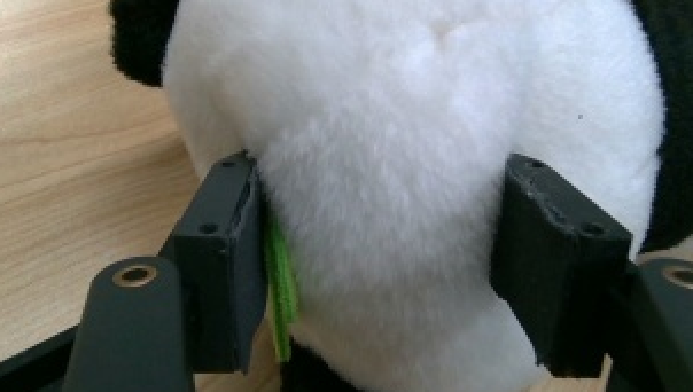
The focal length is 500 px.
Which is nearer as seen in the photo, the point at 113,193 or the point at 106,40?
the point at 113,193

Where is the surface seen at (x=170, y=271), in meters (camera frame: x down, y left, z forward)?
(0.011, 0.025, 0.069)

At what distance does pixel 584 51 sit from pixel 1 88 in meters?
0.17

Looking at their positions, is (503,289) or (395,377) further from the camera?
(395,377)

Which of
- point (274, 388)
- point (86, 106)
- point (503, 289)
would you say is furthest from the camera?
point (86, 106)

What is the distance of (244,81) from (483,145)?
2.08 inches

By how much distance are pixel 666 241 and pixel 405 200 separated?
71 mm

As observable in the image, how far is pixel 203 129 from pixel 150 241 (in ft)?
0.18

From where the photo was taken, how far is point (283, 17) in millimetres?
107

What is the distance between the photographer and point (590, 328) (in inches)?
2.88

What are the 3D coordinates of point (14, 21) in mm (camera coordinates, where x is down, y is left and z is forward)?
(-64, 122, 176)

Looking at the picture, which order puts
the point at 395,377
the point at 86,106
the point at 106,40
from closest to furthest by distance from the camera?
1. the point at 395,377
2. the point at 86,106
3. the point at 106,40

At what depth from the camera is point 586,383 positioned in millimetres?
184

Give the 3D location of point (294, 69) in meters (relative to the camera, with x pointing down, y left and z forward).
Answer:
(-0.027, 0.011, 0.105)

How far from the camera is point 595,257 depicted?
0.07 m

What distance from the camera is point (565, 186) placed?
0.08 m

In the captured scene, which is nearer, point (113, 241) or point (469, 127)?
point (469, 127)

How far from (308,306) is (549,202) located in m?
0.05

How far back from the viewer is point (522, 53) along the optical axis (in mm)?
109

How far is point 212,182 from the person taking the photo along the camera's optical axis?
8.8 centimetres

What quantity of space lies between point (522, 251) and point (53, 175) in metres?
0.14

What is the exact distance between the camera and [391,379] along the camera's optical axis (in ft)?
0.39

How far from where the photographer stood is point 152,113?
177 mm
